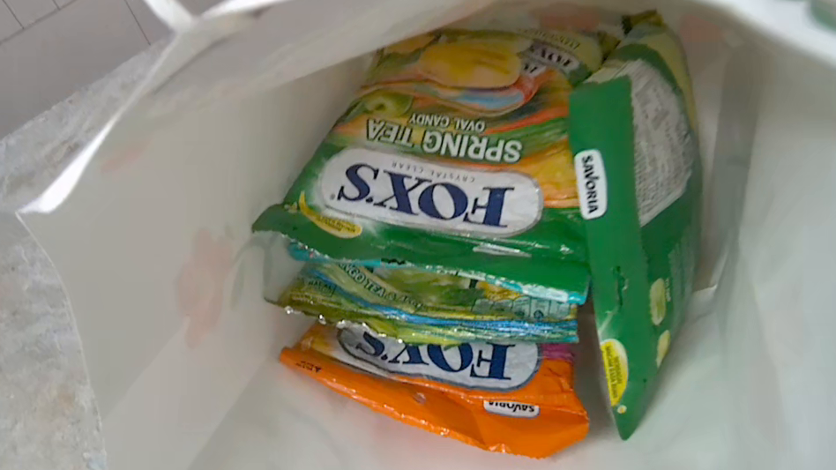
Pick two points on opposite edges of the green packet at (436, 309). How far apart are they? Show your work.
True size ≈ 12.8 cm
Edge pixels: (293, 281), (576, 337)
Size in pixels = √((576 − 293)² + (337 − 281)²) = 288 px
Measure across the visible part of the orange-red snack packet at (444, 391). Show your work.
True size ≈ 11.6 cm
Edge pixels: (319, 381), (581, 403)
Size in pixels = √((581 − 319)² + (403 − 381)²) = 263 px
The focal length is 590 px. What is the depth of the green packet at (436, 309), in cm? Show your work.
Depth = focal length × true size ÷ size in pixels = 590 × 12.8 ÷ 288 = 26.2 cm
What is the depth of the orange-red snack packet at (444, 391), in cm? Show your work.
Depth = focal length × true size ÷ size in pixels = 590 × 11.6 ÷ 263 = 26.0 cm
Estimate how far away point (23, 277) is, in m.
0.445
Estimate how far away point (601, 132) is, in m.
0.206
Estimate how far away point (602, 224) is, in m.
0.213
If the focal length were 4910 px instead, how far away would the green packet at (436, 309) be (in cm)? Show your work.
Depth = focal length × true size ÷ size in pixels = 4910 × 12.8 ÷ 288 = 218.2 cm
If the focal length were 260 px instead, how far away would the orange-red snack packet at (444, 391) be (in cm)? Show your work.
Depth = focal length × true size ÷ size in pixels = 260 × 11.6 ÷ 263 = 11.5 cm
